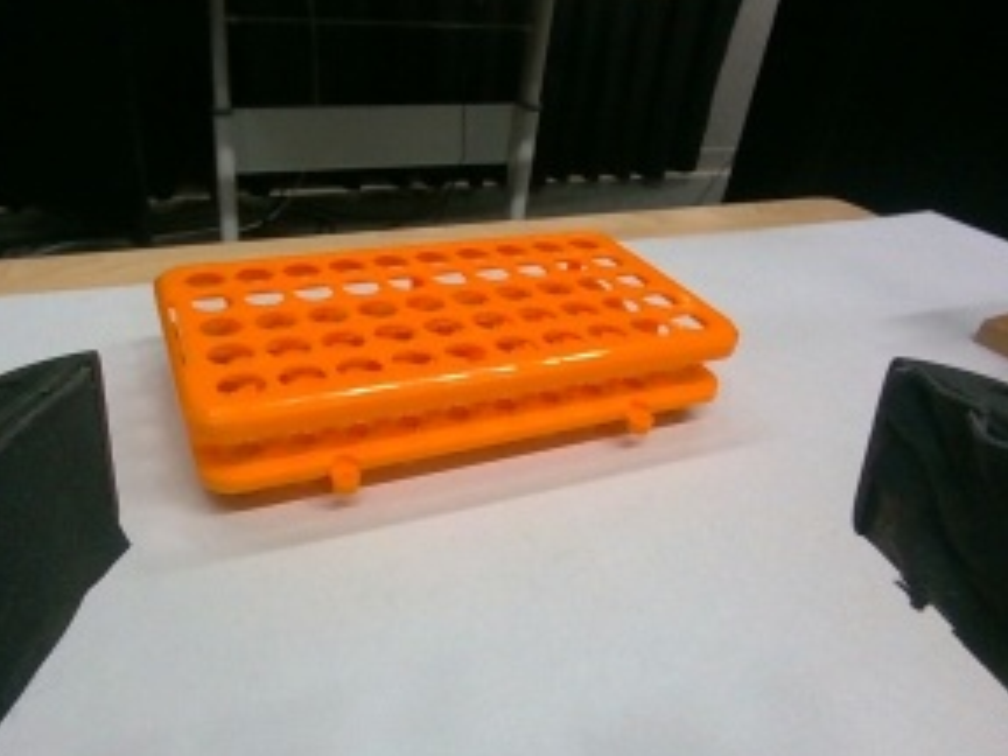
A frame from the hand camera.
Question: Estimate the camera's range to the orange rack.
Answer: 11.9 inches

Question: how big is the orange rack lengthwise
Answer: 9.3 inches

